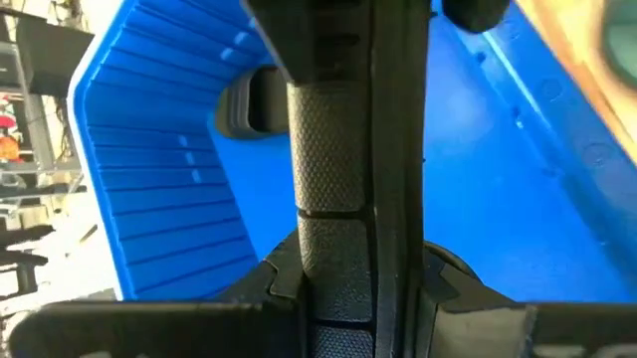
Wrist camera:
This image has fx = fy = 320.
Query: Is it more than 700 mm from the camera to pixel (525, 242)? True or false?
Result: False
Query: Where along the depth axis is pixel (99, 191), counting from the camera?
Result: About 377 mm
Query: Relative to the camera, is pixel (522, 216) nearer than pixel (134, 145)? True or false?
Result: True
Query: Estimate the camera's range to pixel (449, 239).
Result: About 335 mm
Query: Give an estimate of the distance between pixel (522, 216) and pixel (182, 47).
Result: About 423 mm
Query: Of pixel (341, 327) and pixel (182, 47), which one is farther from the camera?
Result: Pixel (182, 47)
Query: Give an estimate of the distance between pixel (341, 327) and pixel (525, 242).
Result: About 290 mm
